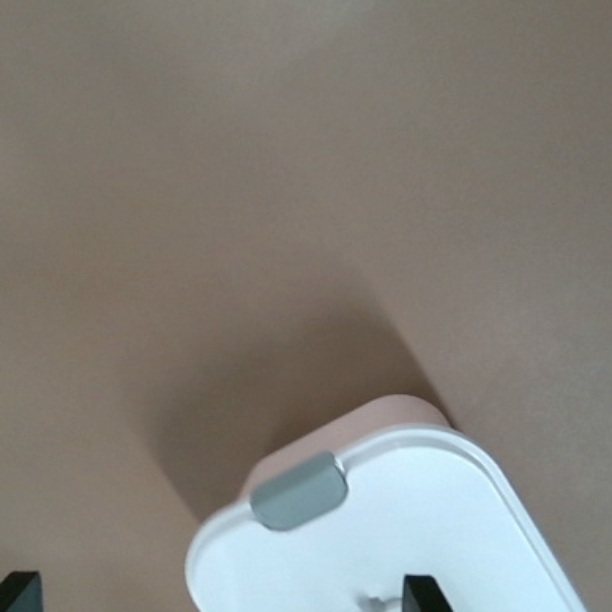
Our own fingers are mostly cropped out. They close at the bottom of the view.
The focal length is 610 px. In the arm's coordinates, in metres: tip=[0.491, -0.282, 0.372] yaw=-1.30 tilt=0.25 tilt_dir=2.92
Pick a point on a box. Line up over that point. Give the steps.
Box: at (444, 494)
Going straight down, the gripper lands at: (299, 318)
Gap right in the image ≈ 0.100 m
Gap up in the image ≈ -0.080 m
Image right, in the arm's axes = (cos(yaw), sin(yaw)) = (cos(-1.30), sin(-1.30)) = (0.267, -0.964)
Image up, in the arm's axes = (-sin(yaw), cos(yaw)) = (0.964, 0.267)
Move = gap right * image right + gap up * image up = 0.100 * (0.267, -0.964) + (-0.080) * (0.964, 0.267) = (-0.050, -0.118) m
Target = tip + move = (0.491, -0.282) + (-0.050, -0.118) = (0.441, -0.400) m
Length of the move = sqrt((-0.050)^2 + (-0.118)^2) = 0.128 m
Lined up before moving (within 0.02 m)? 0.128 >= 0.02, so no
